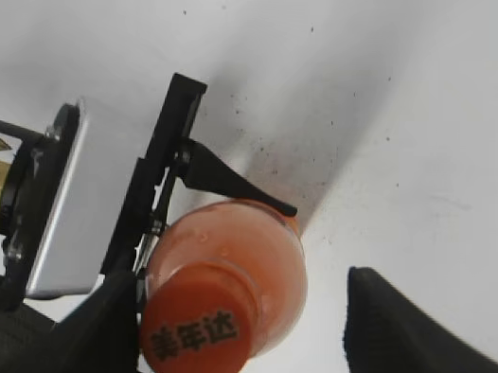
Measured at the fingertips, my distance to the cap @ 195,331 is 1.6 cm.
